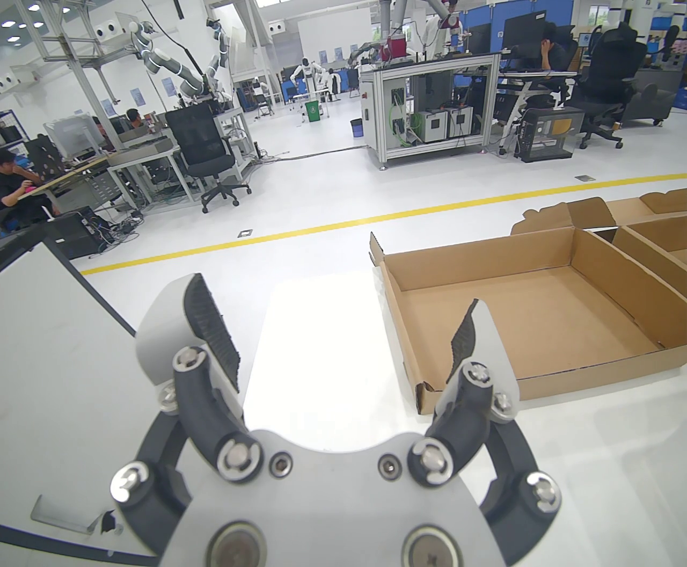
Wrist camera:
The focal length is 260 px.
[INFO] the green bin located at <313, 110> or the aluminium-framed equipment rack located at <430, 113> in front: aluminium-framed equipment rack
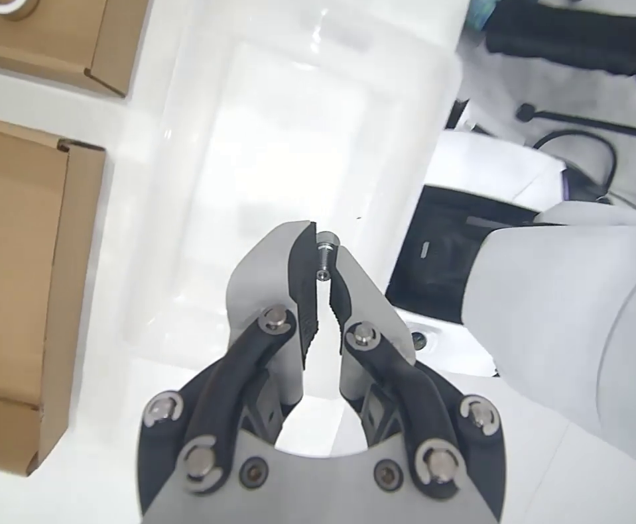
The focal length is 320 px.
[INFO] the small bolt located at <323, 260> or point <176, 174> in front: small bolt located at <323, 260>
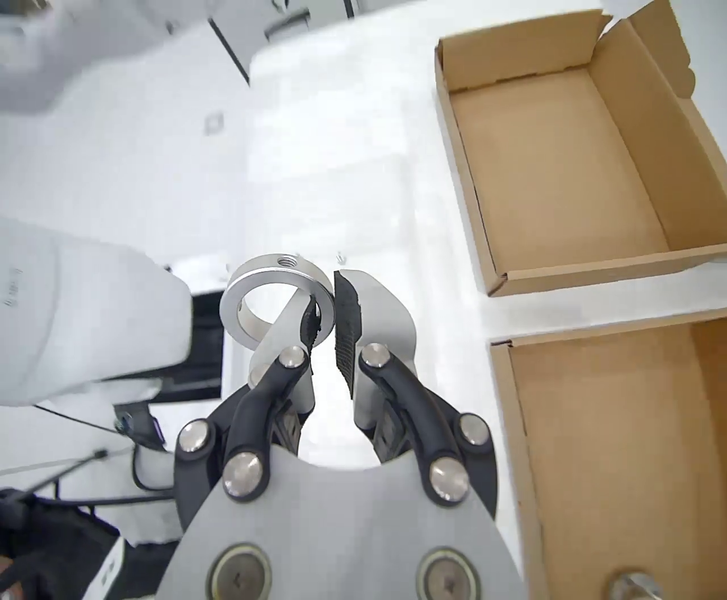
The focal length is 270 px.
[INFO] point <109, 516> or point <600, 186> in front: point <600, 186>
